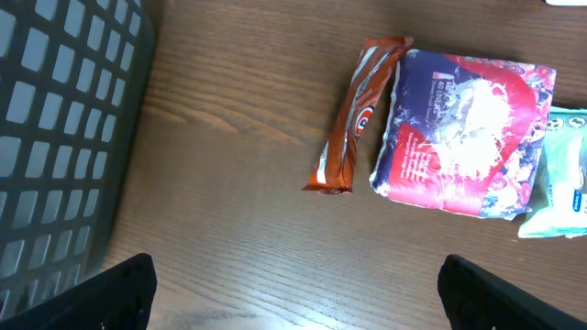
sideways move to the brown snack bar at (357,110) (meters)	right: 0.058
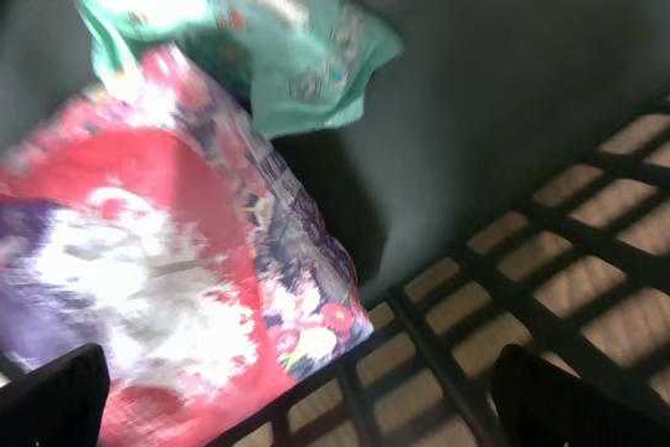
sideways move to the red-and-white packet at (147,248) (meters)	left: 0.050
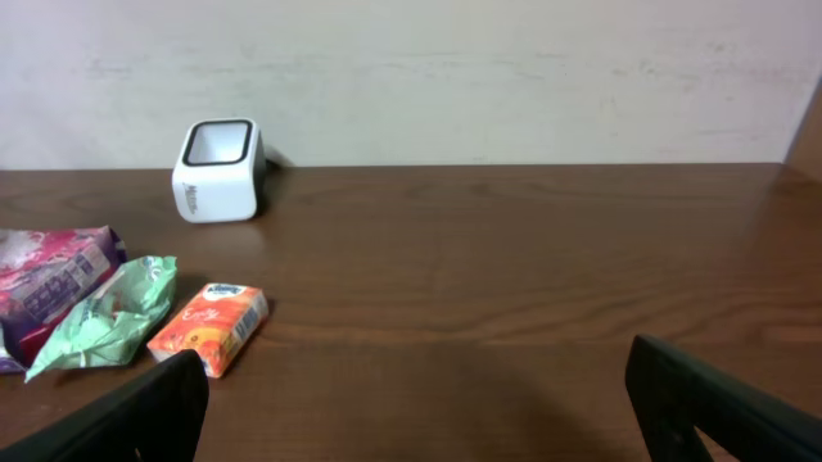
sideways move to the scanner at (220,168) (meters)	left: 0.208
